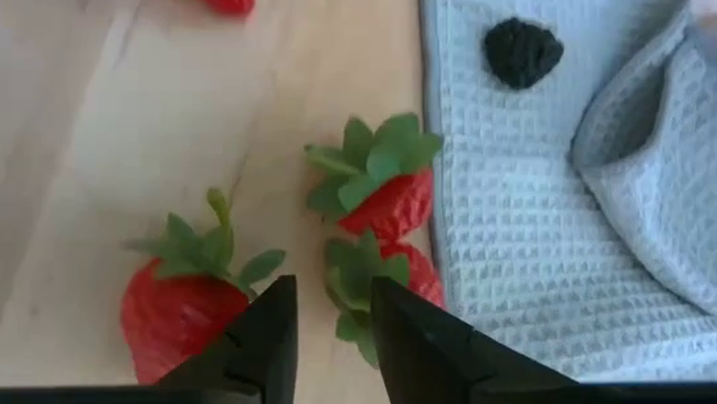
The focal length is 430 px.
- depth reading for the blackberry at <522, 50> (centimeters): 15
